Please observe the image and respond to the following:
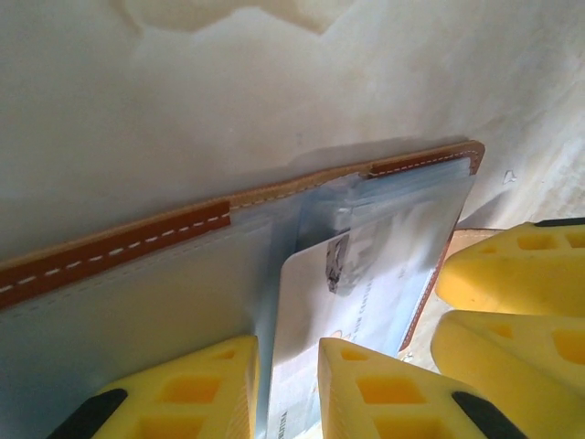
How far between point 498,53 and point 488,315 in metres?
0.080

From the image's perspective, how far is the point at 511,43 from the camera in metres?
0.111

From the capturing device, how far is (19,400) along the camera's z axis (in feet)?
0.218

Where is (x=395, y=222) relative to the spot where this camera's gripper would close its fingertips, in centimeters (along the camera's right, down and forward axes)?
(2.9, -3.4, 0.5)

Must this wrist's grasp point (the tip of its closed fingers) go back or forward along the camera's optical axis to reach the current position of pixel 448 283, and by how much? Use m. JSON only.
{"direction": "forward", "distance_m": 0.023}

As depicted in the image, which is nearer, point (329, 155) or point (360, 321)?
point (329, 155)

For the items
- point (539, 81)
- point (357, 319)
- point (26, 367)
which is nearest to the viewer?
point (26, 367)

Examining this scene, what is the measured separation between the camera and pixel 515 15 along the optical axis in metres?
0.105

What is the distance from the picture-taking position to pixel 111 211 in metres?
0.062

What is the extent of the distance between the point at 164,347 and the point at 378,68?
81 mm

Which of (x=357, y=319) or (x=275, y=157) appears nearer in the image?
(x=275, y=157)

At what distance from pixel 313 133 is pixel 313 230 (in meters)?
0.022

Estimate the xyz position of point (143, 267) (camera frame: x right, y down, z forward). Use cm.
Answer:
(-2.8, 0.9, 7.0)

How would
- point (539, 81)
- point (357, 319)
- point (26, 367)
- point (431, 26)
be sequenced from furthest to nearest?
point (539, 81), point (357, 319), point (431, 26), point (26, 367)

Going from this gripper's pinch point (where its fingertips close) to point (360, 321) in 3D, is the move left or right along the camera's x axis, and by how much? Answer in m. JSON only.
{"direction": "right", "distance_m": 0.023}

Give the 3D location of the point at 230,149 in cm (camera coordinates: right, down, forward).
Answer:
(-1.1, -1.4, 7.0)

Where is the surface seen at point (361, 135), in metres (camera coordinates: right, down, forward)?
(0.019, -0.022, 0.090)

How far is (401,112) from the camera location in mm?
95

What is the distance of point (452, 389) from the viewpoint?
0.211 feet

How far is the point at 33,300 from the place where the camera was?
6.0cm

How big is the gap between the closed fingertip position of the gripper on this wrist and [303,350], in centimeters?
0.7

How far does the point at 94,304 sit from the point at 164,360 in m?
0.025

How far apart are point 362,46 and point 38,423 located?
0.102m

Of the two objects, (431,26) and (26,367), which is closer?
(26,367)

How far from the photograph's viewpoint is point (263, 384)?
10.1 centimetres

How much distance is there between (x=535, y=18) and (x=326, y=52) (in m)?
0.086

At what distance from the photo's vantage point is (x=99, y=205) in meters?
0.060
